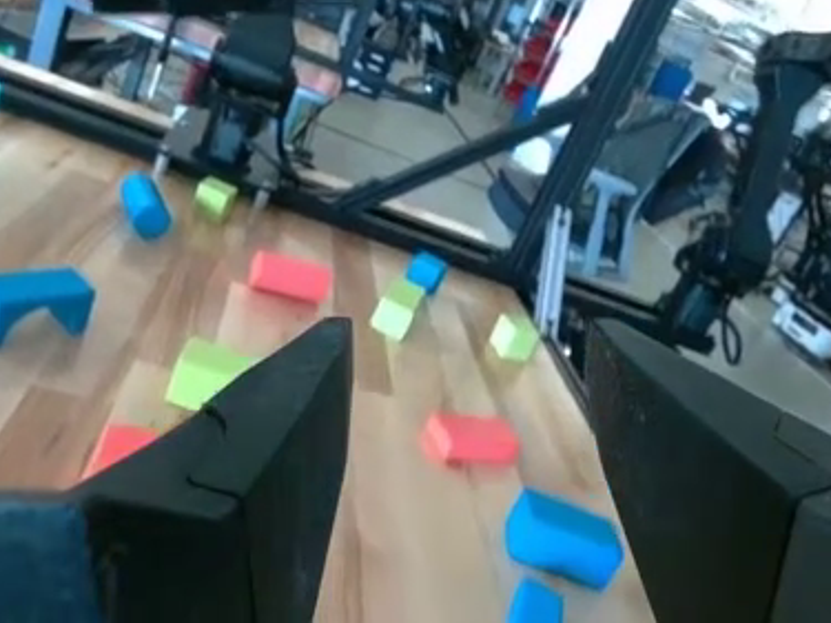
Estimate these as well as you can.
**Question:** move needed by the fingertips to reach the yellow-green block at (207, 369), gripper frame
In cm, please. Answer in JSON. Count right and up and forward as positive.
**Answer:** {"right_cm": -13.2, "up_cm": -16.1, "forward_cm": 26.5}

